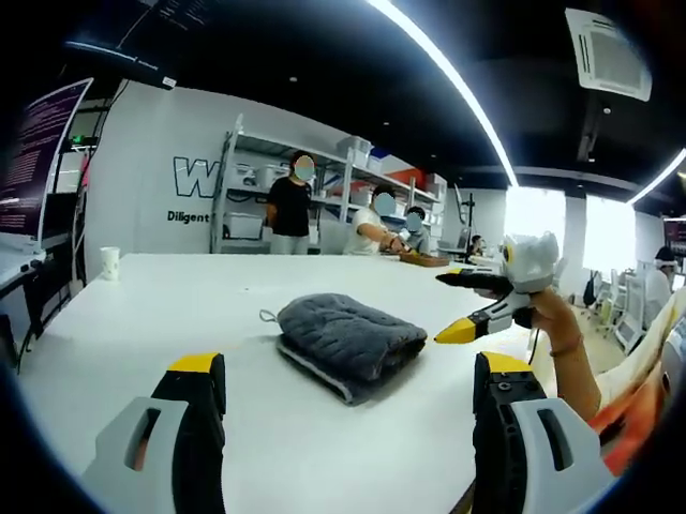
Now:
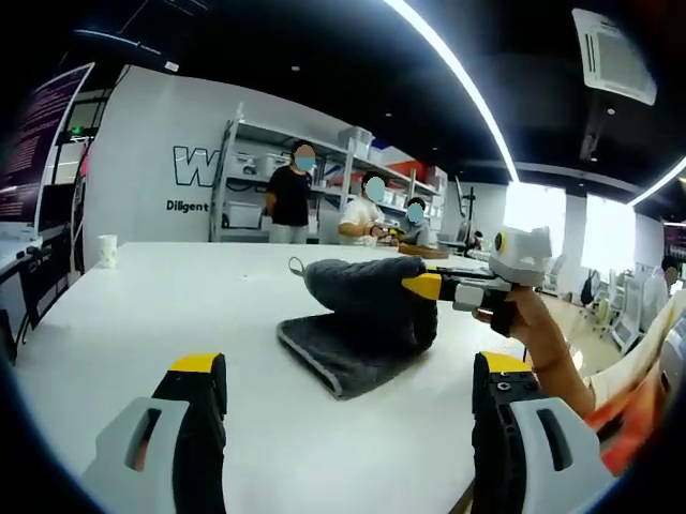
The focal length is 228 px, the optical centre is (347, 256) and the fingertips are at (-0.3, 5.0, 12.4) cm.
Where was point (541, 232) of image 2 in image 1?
[546, 240]
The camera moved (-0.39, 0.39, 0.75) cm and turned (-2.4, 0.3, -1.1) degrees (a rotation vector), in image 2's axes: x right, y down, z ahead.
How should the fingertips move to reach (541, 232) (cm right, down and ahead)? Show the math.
Match in image 1: (546, 240)
Lens distortion: too large to triangulate
Estimated depth ≈ 18.7 cm
Right of the camera ≈ 22.1 cm
Down from the camera ≈ -2.7 cm
From the fingertips = (right, down, depth) - fingertips = (22.1, -2.7, 18.7) - (-0.3, 5.0, 12.4) = (22.4, -7.7, 6.3) cm
Between the fingers? no
